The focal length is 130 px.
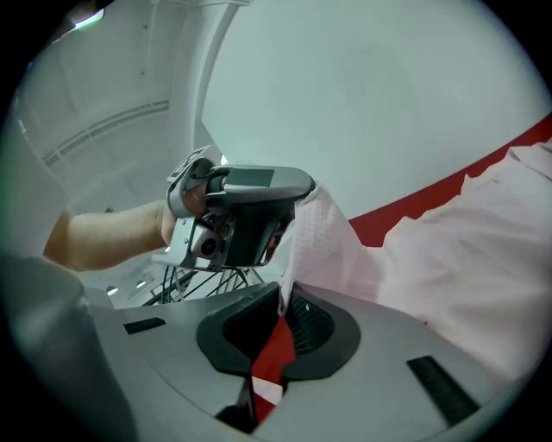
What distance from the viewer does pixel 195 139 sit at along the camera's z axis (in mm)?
1143

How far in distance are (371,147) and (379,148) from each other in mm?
29

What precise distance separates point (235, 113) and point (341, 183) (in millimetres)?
763

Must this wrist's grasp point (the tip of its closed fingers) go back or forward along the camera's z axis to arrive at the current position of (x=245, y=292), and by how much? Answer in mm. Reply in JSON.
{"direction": "back", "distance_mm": 22}

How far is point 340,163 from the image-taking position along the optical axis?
1.475ft

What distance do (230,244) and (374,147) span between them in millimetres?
492

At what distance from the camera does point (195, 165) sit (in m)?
0.126

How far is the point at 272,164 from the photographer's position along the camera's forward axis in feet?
2.227

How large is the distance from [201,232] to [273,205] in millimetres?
73

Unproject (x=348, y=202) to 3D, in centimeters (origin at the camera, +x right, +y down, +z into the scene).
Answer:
(27.5, -6.9, 49.8)

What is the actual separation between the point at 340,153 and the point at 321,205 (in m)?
0.429

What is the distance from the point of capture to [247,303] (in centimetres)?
7.0

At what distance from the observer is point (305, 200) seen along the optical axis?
0.381ft

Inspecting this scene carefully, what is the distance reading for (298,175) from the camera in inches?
4.34

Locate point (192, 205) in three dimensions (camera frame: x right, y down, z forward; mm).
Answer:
(-95, -14, 124)

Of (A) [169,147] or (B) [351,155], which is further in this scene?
(A) [169,147]

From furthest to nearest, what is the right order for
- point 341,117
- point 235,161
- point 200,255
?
1. point 235,161
2. point 341,117
3. point 200,255

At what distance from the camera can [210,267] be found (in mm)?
130

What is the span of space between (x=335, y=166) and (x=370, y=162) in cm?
12.9

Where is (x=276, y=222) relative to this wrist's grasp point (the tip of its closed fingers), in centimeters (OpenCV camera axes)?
(0.2, -5.0, 2.7)

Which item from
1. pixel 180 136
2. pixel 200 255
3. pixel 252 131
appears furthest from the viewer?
pixel 180 136

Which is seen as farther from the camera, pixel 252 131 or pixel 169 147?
pixel 169 147

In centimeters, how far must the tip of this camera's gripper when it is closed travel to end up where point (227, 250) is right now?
6.3

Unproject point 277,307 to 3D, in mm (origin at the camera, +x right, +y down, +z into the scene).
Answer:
(-4, 74, 97)

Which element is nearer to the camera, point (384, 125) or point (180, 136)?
point (384, 125)

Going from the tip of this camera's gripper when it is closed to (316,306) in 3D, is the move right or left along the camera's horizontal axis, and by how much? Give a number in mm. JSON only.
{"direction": "right", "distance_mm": 28}

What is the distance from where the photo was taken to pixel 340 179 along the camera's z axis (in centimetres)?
48.0
